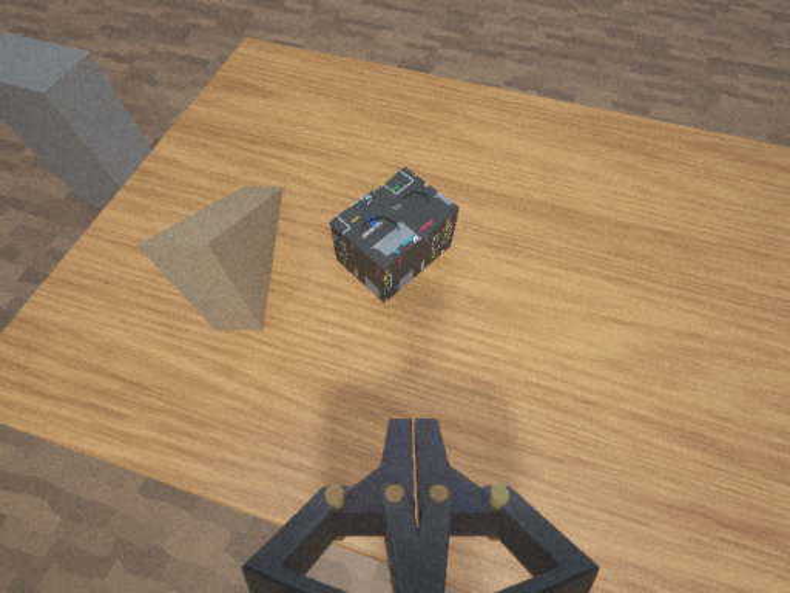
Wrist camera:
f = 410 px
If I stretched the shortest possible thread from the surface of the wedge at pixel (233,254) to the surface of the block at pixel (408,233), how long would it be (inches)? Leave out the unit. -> 2.4
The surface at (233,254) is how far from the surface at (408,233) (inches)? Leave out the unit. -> 5.4
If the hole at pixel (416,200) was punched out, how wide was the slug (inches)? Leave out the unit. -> 0.9
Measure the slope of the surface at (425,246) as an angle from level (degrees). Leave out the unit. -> 89
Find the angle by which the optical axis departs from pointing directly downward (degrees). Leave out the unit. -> 28
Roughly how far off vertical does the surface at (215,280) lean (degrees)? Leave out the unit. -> 0
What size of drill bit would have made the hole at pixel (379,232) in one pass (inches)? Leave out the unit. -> 1.3
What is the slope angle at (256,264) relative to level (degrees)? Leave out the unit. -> 90
